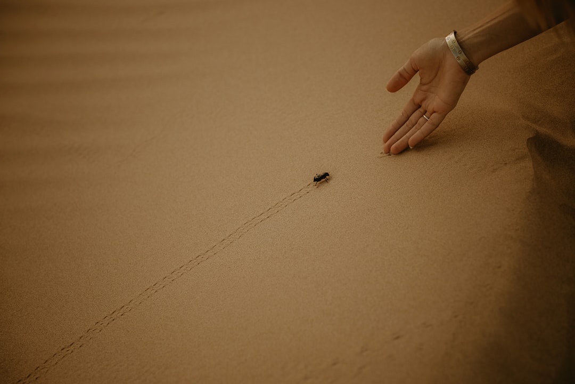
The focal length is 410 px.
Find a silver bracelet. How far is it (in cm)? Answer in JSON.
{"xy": [460, 54], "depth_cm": 52.4}
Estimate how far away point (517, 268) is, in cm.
44.8
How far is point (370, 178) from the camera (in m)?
0.607
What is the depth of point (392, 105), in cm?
70.2
